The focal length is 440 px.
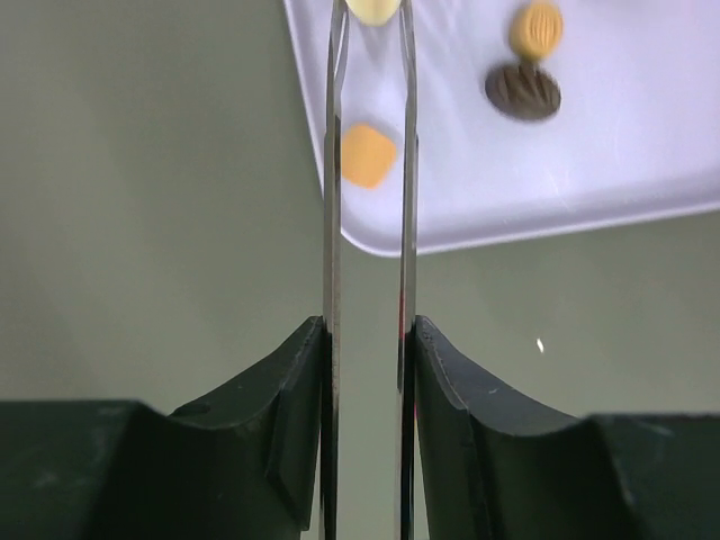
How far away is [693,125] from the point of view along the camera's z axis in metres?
0.210

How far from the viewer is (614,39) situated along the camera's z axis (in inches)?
7.94

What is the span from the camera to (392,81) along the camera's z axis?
0.698 feet

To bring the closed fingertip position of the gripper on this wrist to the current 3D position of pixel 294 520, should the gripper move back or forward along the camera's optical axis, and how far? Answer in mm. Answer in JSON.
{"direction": "back", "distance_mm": 56}

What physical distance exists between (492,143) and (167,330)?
0.212 meters

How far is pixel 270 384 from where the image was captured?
8.8 cm

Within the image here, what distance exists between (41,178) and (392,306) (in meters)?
0.207

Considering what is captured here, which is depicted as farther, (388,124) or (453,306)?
(453,306)

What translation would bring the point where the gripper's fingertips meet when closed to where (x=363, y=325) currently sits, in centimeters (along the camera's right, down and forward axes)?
(-0.2, 1.3, 10.5)

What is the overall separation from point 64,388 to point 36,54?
197 mm

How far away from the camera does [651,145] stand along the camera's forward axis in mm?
214

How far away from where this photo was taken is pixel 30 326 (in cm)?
26.8

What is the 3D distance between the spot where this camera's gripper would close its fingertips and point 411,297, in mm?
101

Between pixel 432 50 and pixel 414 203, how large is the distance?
7.3 cm

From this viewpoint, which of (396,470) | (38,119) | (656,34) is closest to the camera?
(656,34)

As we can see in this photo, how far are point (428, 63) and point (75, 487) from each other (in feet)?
0.715

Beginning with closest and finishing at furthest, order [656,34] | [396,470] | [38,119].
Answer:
[656,34], [38,119], [396,470]

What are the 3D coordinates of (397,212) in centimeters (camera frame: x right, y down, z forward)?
(1.7, -3.1, 23.2)

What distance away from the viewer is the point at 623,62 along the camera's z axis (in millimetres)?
204

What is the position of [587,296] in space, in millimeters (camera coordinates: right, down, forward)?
(122, 14, 241)

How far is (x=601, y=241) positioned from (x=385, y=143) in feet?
0.412

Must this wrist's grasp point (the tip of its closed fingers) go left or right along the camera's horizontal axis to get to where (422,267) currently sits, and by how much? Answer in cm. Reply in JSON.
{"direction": "right", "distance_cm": 3.0}

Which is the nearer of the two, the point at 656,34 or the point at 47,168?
the point at 656,34

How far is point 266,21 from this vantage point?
0.687 feet

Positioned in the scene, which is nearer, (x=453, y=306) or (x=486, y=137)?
(x=486, y=137)

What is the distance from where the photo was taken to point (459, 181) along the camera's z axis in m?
0.225

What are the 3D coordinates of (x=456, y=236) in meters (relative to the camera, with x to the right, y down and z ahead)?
(0.047, -0.018, 0.230)
